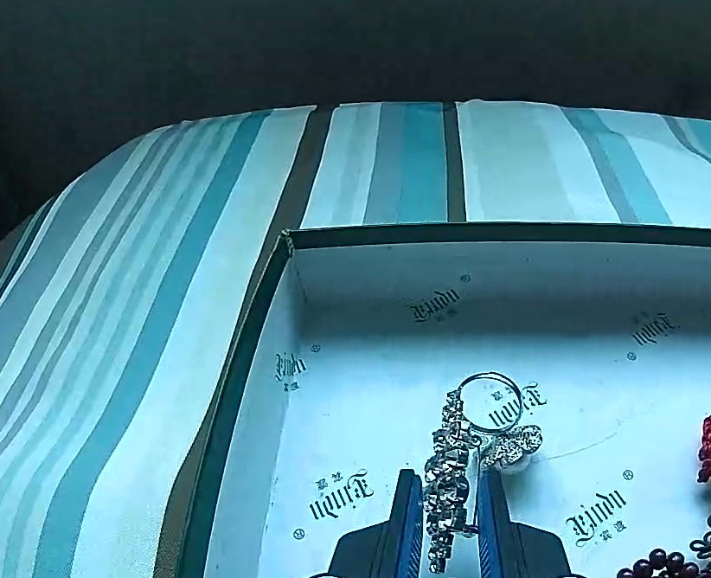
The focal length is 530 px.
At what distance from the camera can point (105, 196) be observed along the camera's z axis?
1.100 ft

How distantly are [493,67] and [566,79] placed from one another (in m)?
0.081

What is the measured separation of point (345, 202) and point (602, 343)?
0.154m

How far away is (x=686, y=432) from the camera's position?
0.135 m

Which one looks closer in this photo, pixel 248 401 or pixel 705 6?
pixel 248 401

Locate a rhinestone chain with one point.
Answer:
(448, 481)

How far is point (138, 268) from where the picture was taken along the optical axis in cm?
26.7

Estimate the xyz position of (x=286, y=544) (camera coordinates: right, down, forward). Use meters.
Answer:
(-0.021, 0.069, 0.135)

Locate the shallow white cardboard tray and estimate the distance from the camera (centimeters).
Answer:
(624,249), 15.8 centimeters

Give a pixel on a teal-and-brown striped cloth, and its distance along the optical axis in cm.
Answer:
[17, 404], 21.1 cm

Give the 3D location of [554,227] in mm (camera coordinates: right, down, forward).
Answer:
(62, -21, 162)

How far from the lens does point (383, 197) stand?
269 mm

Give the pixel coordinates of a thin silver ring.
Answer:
[490,394]

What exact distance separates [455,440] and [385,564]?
52mm

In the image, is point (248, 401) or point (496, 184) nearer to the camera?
point (248, 401)

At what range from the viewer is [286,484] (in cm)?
14.9

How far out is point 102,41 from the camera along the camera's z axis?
539 millimetres

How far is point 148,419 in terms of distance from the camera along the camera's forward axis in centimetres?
18.9

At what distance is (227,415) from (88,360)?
0.418 feet

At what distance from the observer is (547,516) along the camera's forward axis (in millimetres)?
127
